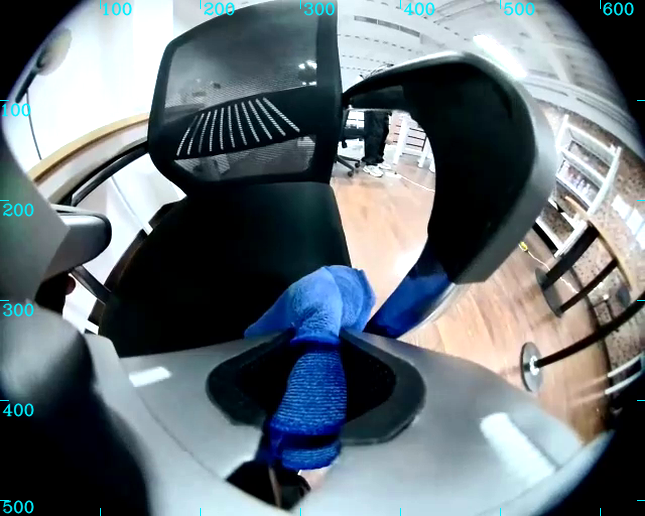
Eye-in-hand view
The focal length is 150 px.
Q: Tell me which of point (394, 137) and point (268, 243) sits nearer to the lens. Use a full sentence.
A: Point (394, 137) and point (268, 243) differ in depth, and the closer of them is point (268, 243).
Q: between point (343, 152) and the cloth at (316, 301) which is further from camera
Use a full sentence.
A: Between point (343, 152) and the cloth at (316, 301), the object deeper in the scene is point (343, 152).
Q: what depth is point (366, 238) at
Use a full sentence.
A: By my estimate, point (366, 238) is 93.6 cm from the camera.
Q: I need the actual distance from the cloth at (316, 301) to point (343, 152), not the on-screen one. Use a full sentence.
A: The direct distance between the cloth at (316, 301) and point (343, 152) works out to 260.0 cm.
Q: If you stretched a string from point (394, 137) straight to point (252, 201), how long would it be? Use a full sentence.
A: Measured in 3D, the distance from point (394, 137) to point (252, 201) is 323.7 cm.
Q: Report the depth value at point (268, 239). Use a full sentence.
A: Point (268, 239) is at a depth of 24.9 cm.
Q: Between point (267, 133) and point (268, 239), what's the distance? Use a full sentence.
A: Measured in 3D, the distance from point (267, 133) to point (268, 239) is 23.6 cm.
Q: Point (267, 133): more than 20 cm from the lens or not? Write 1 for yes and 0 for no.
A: 1
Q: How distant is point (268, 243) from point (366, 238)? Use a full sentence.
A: Taking depth into account, point (366, 238) and point (268, 243) are 79.4 cm apart.
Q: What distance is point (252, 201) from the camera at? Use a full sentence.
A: Point (252, 201) sits 32.8 cm from the camera.
